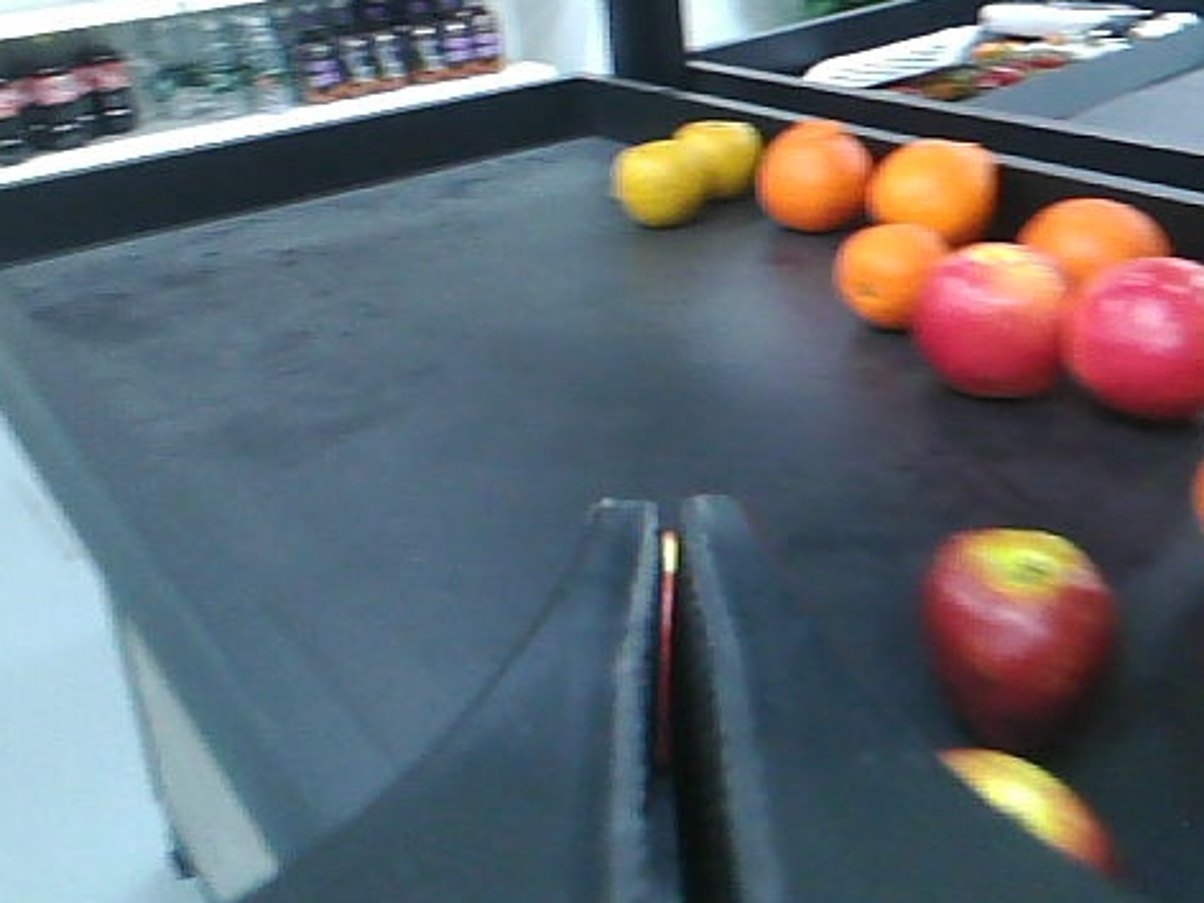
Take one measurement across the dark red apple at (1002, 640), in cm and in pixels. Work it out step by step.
Physical size ≈ 6.7 cm
Edges: (927, 640), (1115, 640)
Apparent size = 1115 − 927 = 188 px
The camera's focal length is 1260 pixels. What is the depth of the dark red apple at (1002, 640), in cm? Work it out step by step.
Depth = focal length × physical size ÷ apparent size = 1260 × 6.7 ÷ 188 = 44.9 cm
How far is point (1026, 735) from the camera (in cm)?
46.5
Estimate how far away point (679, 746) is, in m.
0.108
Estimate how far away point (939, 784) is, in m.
0.073
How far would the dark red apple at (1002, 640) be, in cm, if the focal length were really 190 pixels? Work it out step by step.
Depth = focal length × physical size ÷ apparent size = 190 × 6.7 ÷ 188 = 6.8 cm
